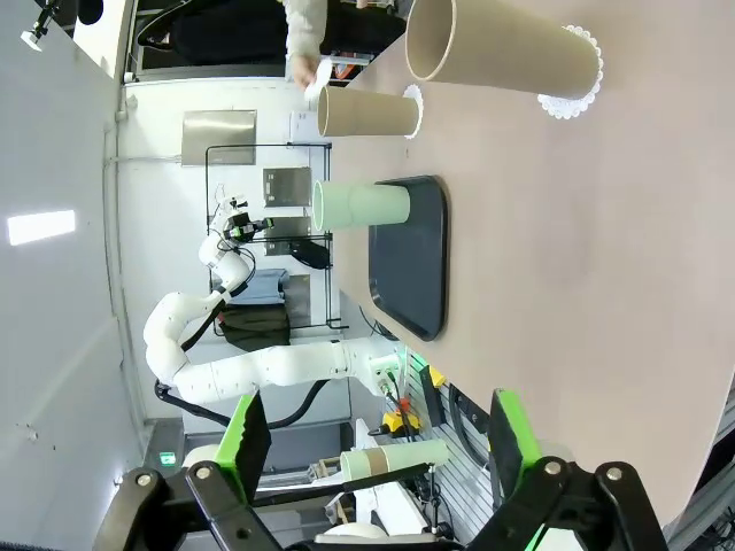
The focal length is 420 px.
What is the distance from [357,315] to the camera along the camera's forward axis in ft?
13.816

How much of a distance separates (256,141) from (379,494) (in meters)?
3.834

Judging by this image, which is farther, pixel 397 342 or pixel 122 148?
pixel 122 148

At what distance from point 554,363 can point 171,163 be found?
4.403m

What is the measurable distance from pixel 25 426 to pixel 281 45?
2.921 metres

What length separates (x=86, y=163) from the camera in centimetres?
301.5

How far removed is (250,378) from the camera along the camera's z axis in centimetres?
107.4

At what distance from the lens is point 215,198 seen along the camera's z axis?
4.103 metres

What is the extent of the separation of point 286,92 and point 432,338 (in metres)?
4.215

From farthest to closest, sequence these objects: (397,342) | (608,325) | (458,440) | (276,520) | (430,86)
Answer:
1. (276,520)
2. (397,342)
3. (458,440)
4. (430,86)
5. (608,325)

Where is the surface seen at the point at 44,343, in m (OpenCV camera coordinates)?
(-2.356, 0.419, 2.311)

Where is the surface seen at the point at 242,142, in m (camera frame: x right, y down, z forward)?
(-1.348, -1.519, 4.077)

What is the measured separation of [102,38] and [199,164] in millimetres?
1826

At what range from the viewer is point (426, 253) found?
66.2cm

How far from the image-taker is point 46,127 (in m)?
2.214

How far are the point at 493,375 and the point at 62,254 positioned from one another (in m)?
3.397

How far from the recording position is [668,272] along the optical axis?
10.13 inches

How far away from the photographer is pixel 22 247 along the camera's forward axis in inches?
80.96

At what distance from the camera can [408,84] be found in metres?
0.677

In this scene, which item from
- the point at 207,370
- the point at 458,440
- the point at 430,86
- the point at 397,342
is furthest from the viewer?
the point at 397,342

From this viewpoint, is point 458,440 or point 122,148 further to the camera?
point 122,148

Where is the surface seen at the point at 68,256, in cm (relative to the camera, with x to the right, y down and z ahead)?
(-246.8, -24.0, 274.8)

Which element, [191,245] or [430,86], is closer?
[430,86]
